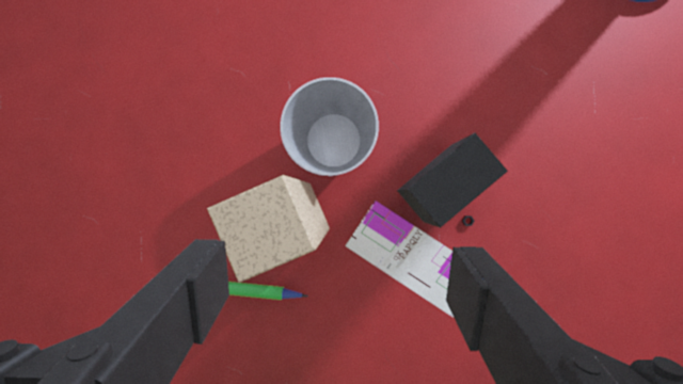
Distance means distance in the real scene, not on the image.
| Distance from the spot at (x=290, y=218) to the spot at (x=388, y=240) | 0.144 m |
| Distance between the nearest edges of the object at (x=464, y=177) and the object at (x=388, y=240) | 0.008 m |
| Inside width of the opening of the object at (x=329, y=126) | 0.070 m |
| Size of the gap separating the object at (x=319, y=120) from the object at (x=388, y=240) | 0.041 m |
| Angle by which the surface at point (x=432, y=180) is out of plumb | 90 degrees |
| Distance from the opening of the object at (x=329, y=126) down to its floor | 0.064 m |
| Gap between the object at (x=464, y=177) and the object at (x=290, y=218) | 0.073 m |
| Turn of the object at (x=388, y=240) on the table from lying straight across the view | 33 degrees |
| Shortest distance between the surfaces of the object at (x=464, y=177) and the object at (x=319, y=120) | 0.040 m |
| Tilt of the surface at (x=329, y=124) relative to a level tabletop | 0 degrees |
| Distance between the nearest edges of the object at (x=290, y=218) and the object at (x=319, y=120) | 0.010 m |
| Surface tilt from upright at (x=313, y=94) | 8 degrees |
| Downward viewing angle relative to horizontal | 88 degrees |
